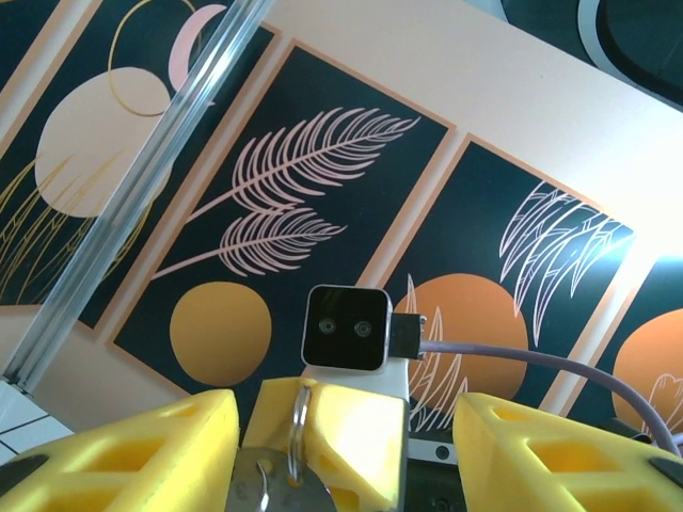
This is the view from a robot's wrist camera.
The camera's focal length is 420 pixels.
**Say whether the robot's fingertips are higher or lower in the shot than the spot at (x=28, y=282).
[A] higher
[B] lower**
B

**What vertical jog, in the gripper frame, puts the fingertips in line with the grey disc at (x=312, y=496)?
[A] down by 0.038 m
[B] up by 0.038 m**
A

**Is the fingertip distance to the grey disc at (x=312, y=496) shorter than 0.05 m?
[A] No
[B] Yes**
B

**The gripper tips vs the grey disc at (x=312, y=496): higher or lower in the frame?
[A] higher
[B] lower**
A

